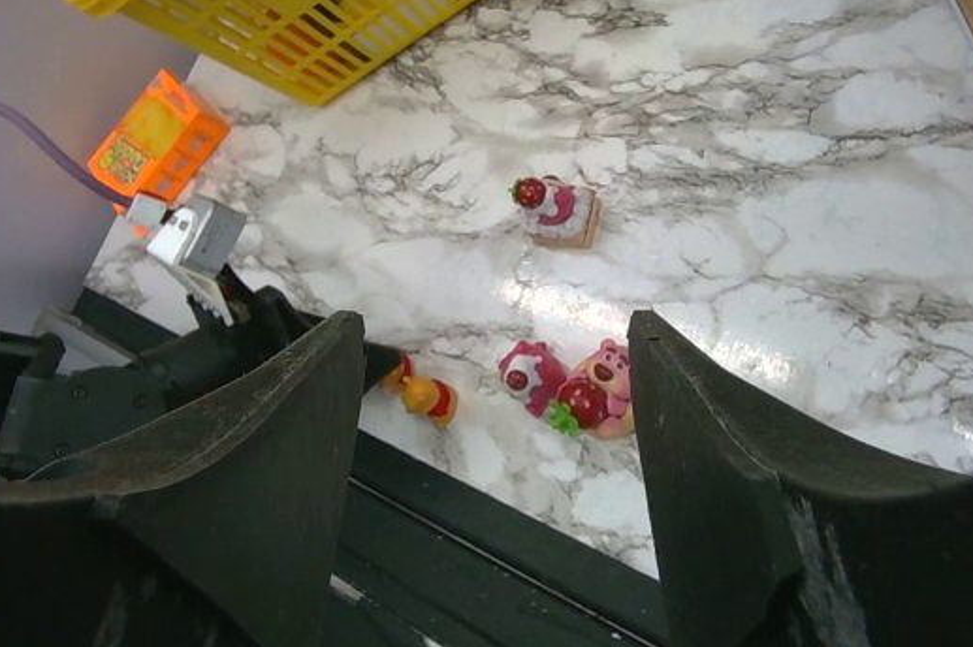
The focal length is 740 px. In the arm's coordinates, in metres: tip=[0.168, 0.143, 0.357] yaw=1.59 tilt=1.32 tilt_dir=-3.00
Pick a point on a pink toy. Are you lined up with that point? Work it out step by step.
Pink toy: pixel (533, 375)
Where the gripper would land if it went straight down: (767, 479)
Gap right in the image ≈ -0.126 m
Gap up in the image ≈ 0.064 m
Image right, in the arm's axes = (cos(yaw), sin(yaw)) = (cos(1.59), sin(1.59)) = (-0.019, 1.000)
Image up, in the arm's axes = (-sin(yaw), cos(yaw)) = (-1.000, -0.019)
Move = gap right · image right + gap up · image up = -0.126 · (-0.019, 1.000) + 0.064 · (-1.000, -0.019) = (-0.062, -0.127) m
New position = tip + move = (0.168, 0.143) + (-0.062, -0.127) = (0.106, 0.016) m
Length of the move = √((-0.062)² + (-0.127)²) = 0.141 m
Lined up (within 0.02 m)? 0.141 ≥ 0.02, so no
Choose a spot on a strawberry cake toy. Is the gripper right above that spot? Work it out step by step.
Strawberry cake toy: pixel (559, 211)
Where the gripper would land if it went straight down: (767, 479)
Gap right in the image ≈ -0.108 m
Gap up in the image ≈ 0.177 m
Image right, in the arm's axes = (cos(yaw), sin(yaw)) = (cos(1.59), sin(1.59)) = (-0.019, 1.000)
Image up, in the arm's axes = (-sin(yaw), cos(yaw)) = (-1.000, -0.019)
Move = gap right · image right + gap up · image up = -0.108 · (-0.019, 1.000) + 0.177 · (-1.000, -0.019) = (-0.175, -0.111) m
New position = tip + move = (0.168, 0.143) + (-0.175, -0.111) = (-0.007, 0.032) m
Length of the move = √((-0.175)² + (-0.111)²) = 0.207 m
Lined up (within 0.02 m)? 0.207 ≥ 0.02, so no
